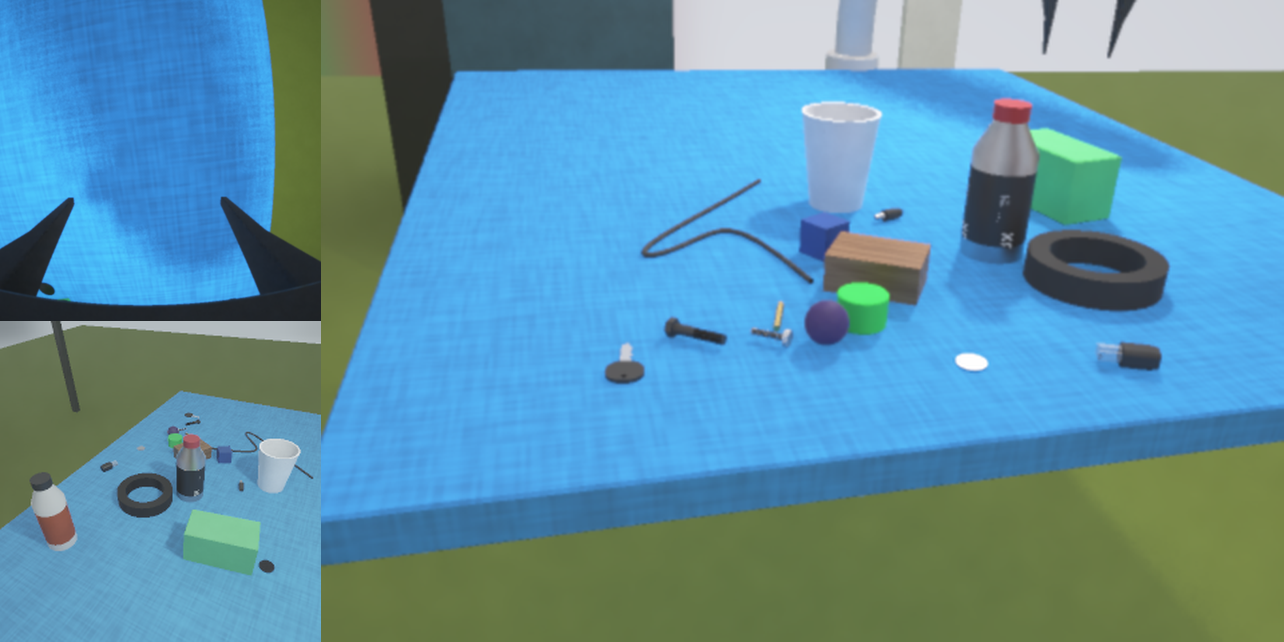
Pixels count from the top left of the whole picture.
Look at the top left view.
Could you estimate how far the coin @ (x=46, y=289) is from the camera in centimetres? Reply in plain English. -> It's 28cm away.
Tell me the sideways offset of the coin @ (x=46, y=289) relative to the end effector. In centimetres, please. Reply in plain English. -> 14cm to the left or so.
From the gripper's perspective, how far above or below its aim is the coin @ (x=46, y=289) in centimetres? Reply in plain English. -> Go 19cm down.
